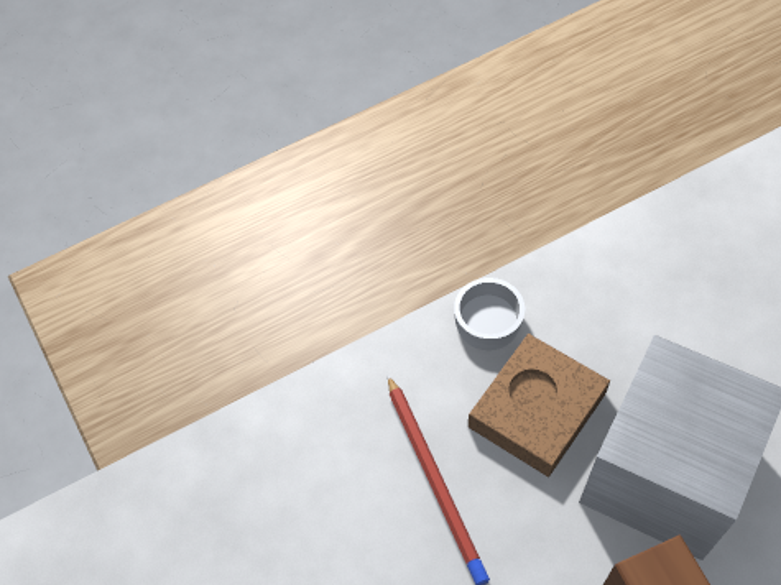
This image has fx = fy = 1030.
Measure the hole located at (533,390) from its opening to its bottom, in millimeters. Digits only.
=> 5
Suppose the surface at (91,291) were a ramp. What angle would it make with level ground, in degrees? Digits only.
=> 0
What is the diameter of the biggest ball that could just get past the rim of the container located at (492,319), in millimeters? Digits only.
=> 34
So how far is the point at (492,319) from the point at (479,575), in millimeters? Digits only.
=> 154
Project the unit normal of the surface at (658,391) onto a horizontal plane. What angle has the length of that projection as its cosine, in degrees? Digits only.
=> 90
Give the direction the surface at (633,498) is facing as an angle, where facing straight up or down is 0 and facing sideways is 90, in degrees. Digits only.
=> 90
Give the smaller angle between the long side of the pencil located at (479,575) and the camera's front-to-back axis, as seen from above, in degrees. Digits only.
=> 19
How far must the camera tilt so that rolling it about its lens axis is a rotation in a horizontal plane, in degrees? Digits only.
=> 31
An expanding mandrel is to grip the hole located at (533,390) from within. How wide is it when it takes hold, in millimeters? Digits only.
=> 27
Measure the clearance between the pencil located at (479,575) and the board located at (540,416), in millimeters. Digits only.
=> 25
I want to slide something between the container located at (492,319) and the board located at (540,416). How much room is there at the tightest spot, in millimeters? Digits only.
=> 7
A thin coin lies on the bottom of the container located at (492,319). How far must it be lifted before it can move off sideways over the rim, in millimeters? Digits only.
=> 13
